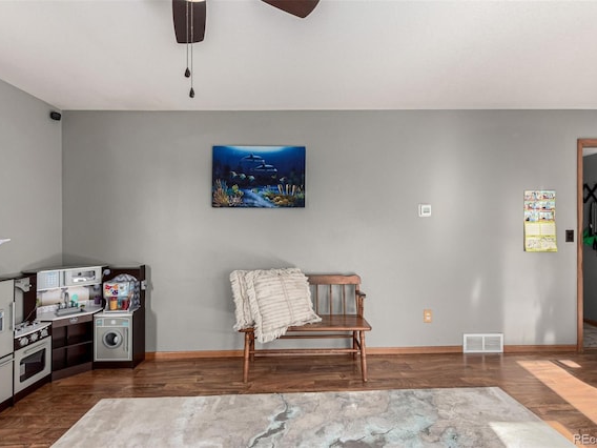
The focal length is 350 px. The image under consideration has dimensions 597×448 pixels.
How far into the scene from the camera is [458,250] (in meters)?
3.65

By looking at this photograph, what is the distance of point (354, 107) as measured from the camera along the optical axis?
11.7 ft

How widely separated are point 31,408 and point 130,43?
2.67m

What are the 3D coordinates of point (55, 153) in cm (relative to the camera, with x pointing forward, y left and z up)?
(354, 240, 70)

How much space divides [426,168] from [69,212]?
3.66 meters

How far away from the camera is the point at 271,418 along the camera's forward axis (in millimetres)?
2404

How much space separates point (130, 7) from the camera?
196 centimetres

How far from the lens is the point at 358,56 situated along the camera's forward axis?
2.48 meters

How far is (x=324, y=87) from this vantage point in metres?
3.06

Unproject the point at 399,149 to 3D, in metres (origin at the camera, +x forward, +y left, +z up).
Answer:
(3.65, -1.05, 0.77)

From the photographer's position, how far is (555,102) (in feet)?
11.3

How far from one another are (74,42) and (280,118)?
6.00ft

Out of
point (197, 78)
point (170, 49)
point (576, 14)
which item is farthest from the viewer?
point (197, 78)

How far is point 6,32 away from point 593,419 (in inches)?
178

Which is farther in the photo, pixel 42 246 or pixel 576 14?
pixel 42 246

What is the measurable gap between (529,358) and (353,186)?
7.95 ft

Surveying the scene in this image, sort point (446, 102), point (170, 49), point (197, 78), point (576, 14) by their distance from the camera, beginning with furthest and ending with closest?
1. point (446, 102)
2. point (197, 78)
3. point (170, 49)
4. point (576, 14)

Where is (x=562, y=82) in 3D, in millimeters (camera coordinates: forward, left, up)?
(2935, -2226, 1190)

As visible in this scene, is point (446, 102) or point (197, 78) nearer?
point (197, 78)

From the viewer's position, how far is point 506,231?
3648 millimetres

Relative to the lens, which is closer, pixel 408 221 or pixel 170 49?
pixel 170 49

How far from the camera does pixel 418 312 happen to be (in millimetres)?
3626

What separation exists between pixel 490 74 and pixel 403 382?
8.51 ft
